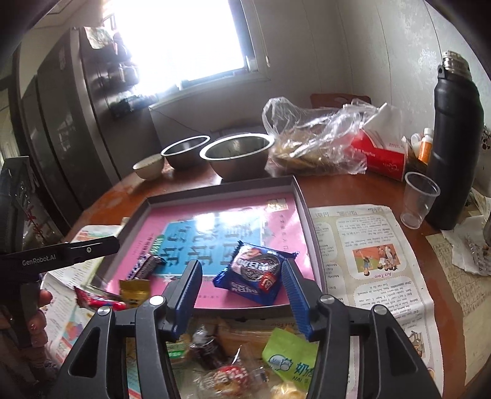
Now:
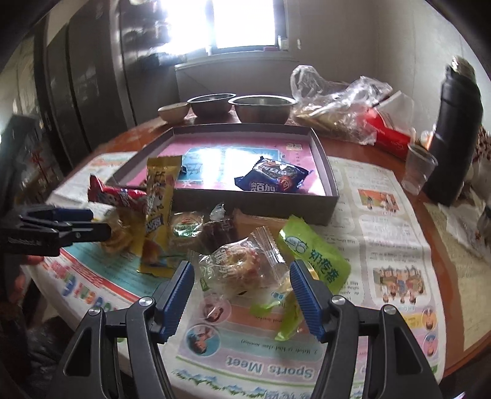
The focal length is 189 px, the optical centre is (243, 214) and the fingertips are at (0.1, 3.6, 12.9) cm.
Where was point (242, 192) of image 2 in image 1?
[222, 309]
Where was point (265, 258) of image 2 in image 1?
[251, 379]
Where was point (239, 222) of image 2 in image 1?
[224, 338]
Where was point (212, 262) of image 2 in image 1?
[203, 386]
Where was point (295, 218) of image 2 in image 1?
[279, 331]
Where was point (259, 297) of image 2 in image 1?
out of view
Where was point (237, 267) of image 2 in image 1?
[224, 393]
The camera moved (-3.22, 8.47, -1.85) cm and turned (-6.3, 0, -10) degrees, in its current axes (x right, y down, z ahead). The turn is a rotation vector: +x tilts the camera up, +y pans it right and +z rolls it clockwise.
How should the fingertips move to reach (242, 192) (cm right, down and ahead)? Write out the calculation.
Match in image 1: (222, 309)
Lens distortion: too large to triangulate
Depth by eye ≈ 18.0 cm
Right of the camera = (x − centre x) × depth / focal length = (242 − 243) × 18.0 / 189 = -0.1 cm
Down from the camera = (y − centre y) × depth / focal length = (192 − 214) × 18.0 / 189 = -2.1 cm
Offset = (right, down, depth) − fingertips = (-0.1, -2.1, 18.0) − (0.1, 3.6, 12.9) = (-0.2, -5.7, 5.1) cm
Would closing now pinch that exact spot? no
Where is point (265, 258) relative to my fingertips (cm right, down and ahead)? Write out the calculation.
Match in image 1: (251, 379)
Lens distortion: too large to triangulate
Depth by eye ≈ 13.5 cm
Right of the camera = (x − centre x) × depth / focal length = (265 − 243) × 13.5 / 189 = 1.6 cm
Down from the camera = (y − centre y) × depth / focal length = (258 − 214) × 13.5 / 189 = 3.1 cm
Offset = (right, down, depth) − fingertips = (1.6, 3.1, 13.5) − (0.1, 3.6, 12.9) = (1.5, -0.5, 0.6) cm
Would closing now pinch that exact spot? maybe
